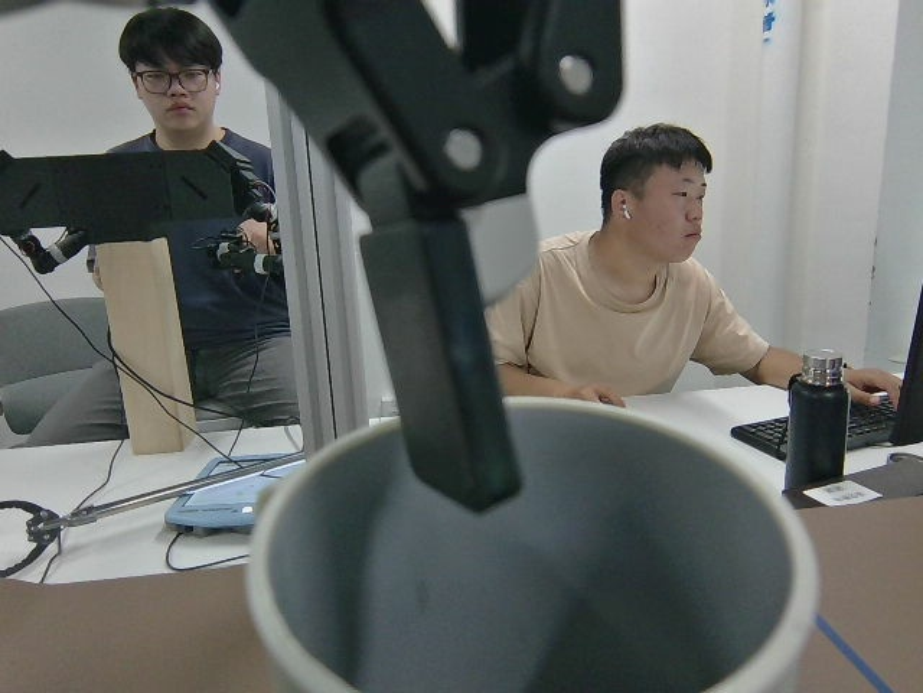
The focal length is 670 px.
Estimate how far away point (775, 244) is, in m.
2.460
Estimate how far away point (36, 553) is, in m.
0.877
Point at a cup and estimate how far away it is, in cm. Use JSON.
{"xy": [645, 566], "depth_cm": 13.3}
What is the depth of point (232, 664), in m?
0.538
